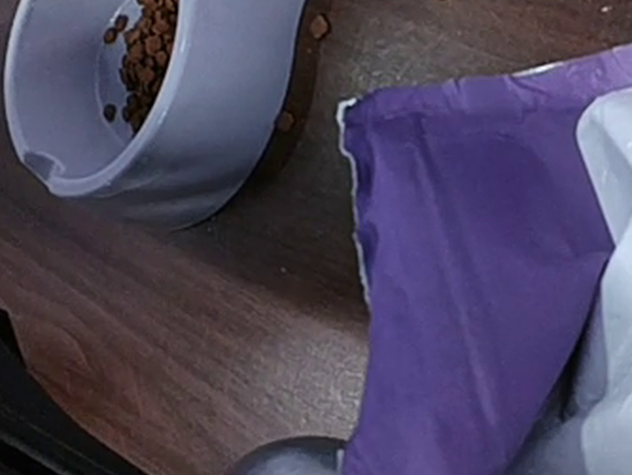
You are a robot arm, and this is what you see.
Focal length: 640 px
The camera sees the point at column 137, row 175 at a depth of 25.2 cm.
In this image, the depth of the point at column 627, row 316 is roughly 7.9 cm.
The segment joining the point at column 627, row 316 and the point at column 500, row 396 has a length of 2.2 cm.
